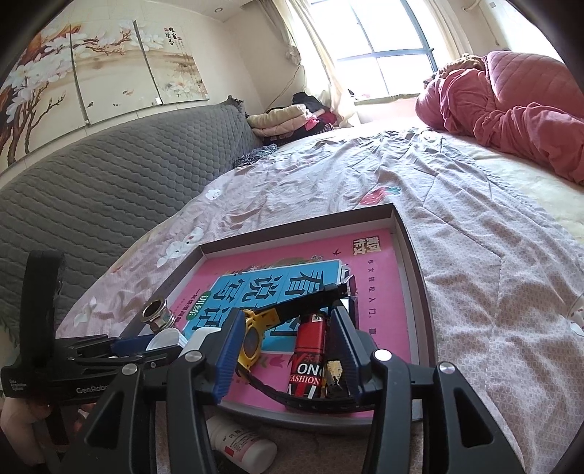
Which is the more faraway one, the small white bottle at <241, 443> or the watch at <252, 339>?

Looks like the watch.

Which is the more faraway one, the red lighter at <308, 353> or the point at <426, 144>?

Looks like the point at <426, 144>.

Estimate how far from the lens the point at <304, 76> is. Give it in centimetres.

201.3 centimetres from the camera.

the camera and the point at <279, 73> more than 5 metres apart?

No.

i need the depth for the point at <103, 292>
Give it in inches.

15.5 inches from the camera.

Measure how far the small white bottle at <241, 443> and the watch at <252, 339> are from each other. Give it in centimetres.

That's roughly 7.8 centimetres.

